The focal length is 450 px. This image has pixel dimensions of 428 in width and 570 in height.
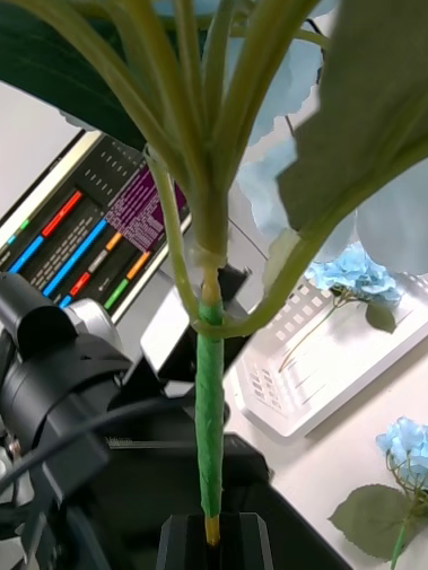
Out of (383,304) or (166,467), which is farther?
(383,304)

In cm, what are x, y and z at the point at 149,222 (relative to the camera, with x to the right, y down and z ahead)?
(-28.2, -27.0, 195.7)

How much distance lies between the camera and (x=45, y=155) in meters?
2.095

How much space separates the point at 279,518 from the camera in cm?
20.7

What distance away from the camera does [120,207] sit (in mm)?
1920

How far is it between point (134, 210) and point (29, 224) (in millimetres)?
436

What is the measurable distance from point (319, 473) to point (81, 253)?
1.475 m

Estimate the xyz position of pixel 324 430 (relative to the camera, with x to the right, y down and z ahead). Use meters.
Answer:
(0.176, 0.233, 0.699)

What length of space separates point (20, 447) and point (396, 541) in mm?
459

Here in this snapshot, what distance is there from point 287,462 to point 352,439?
0.417 ft

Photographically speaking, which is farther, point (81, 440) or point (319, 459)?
point (319, 459)

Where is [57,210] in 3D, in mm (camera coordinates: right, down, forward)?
(-657, -311, 1861)

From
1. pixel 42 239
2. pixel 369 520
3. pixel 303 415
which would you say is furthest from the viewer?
pixel 42 239

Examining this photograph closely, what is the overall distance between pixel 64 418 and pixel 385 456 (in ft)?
1.467

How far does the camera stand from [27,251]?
1.808 metres

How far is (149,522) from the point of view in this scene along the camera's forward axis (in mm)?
186

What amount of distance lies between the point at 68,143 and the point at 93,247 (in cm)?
47.1

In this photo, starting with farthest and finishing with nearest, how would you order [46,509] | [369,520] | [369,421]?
[369,421] > [369,520] > [46,509]

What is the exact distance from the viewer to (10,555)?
300.5 centimetres

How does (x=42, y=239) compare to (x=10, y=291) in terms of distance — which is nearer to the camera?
(x=10, y=291)

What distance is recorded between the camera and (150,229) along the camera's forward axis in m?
1.960

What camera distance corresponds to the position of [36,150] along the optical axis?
2.081 metres

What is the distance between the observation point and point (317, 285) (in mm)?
773
